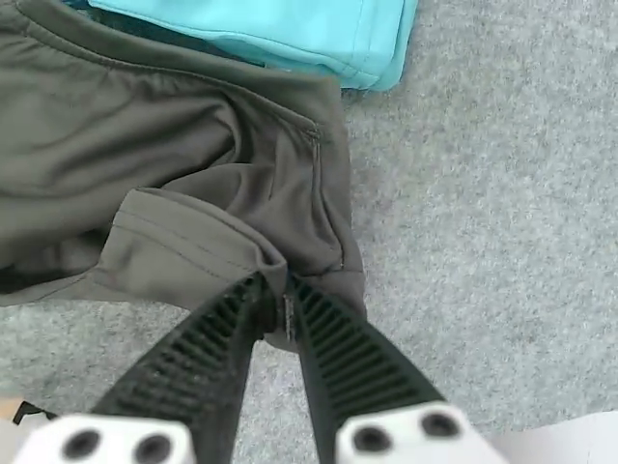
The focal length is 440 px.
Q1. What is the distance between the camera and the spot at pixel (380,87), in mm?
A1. 224

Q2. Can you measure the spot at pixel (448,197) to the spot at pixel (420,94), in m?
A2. 0.065

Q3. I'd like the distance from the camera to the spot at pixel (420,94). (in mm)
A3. 253

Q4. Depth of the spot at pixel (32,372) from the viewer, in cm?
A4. 22.2

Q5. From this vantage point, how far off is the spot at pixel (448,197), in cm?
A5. 27.0

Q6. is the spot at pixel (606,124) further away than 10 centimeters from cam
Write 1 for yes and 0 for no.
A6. 1

